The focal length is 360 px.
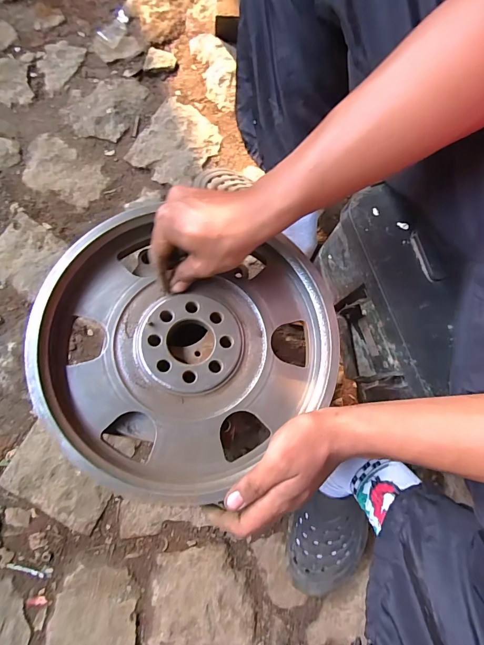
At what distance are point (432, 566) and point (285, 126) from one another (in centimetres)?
52.7

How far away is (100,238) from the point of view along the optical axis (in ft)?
1.244

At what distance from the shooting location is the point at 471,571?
296mm

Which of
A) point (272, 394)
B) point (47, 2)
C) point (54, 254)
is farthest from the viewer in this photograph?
point (47, 2)

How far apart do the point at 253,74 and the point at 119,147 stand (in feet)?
1.265

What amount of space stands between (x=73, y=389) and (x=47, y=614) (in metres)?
0.450

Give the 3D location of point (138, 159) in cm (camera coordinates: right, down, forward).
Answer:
(-21.1, -33.3, 73.1)

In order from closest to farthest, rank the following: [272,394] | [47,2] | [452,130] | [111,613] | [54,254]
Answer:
[452,130] → [272,394] → [111,613] → [54,254] → [47,2]

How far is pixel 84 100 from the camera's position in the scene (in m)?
0.753

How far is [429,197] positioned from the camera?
379mm

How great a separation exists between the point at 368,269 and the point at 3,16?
3.289 feet

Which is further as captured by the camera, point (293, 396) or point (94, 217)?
point (94, 217)

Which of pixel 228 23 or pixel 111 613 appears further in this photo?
pixel 228 23

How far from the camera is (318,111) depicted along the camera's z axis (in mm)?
458

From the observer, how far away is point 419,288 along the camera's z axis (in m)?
0.442

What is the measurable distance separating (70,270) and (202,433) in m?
0.216

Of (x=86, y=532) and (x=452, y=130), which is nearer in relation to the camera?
(x=452, y=130)

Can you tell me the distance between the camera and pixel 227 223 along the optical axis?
1.033ft

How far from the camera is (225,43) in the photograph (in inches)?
30.82

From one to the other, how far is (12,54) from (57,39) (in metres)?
0.101

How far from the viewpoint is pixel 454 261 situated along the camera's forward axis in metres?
0.445

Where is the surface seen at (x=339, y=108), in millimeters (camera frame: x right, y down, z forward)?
(77, -169, 282)

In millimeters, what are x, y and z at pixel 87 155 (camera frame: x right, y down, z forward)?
(-318, -343, 736)
